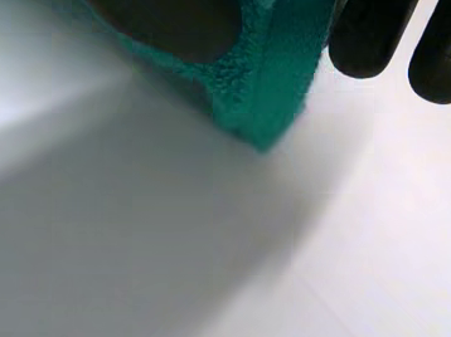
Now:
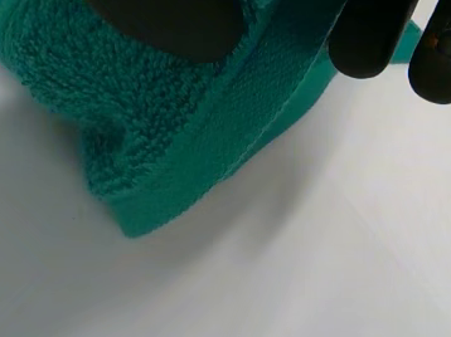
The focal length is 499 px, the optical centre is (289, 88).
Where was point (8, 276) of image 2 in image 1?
out of view
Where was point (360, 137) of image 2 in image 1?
[411, 301]
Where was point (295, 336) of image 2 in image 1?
out of view
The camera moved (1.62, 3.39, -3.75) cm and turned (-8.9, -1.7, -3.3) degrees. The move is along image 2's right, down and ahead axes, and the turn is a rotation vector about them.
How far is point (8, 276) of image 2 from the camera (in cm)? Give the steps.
In image 1: out of view, so can't triangulate
Depth: about 13.9 cm
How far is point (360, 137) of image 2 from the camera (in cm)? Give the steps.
In image 1: (411, 301)
Lens distortion: small
With the camera's turn undone = (411, 301) rotated by (8.9, 1.7, 3.3) degrees = (410, 222)
Parallax in y = 222 - 137 = 85 px
Pixels from centre = 222 - 88 = 134 px
Depth = (focal length * move down - pixels from centre * move ahead) / parallax = (499 * 3.39 - 134 * (-3.75)) / 85 = (1691.61 - (-502.5)) / 85 = 2194.11 / 85 = 25.8 cm
